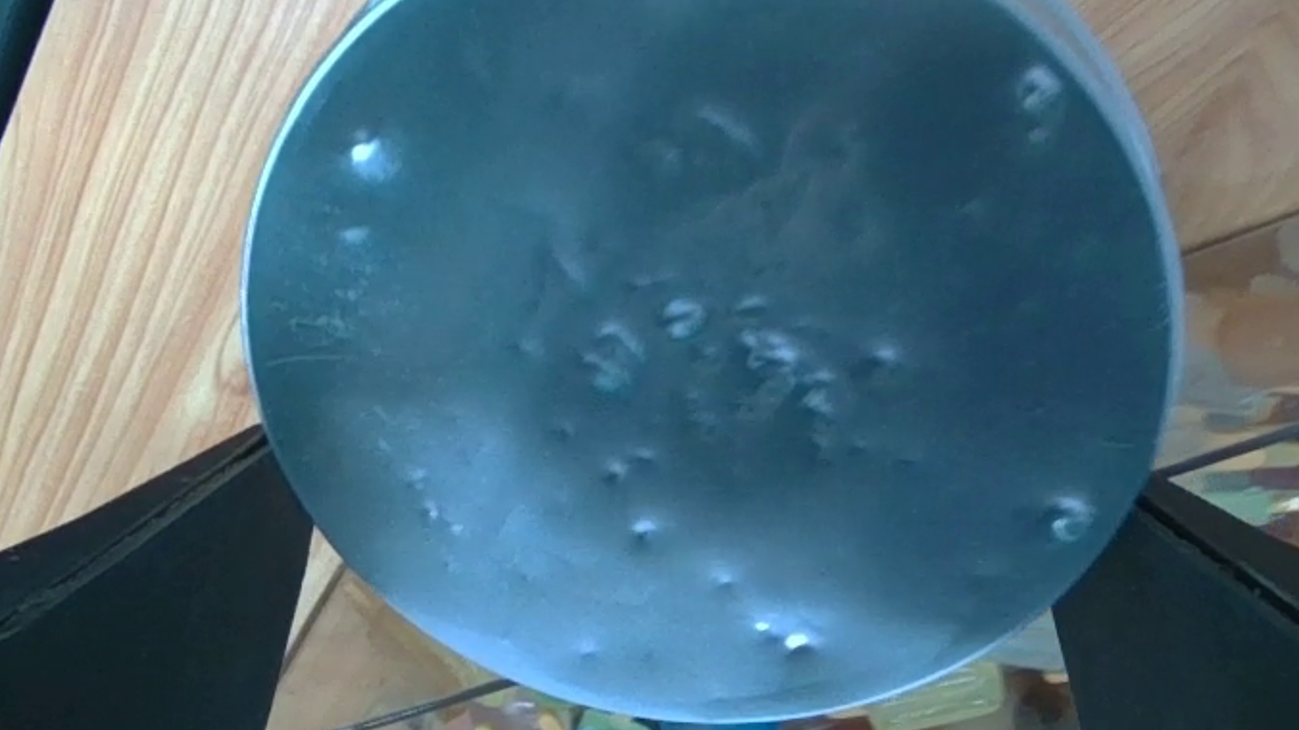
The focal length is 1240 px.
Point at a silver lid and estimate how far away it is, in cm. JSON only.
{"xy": [706, 266], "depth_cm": 10.6}
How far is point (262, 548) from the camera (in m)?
0.132
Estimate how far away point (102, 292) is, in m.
0.235
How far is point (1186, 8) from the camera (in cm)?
19.4
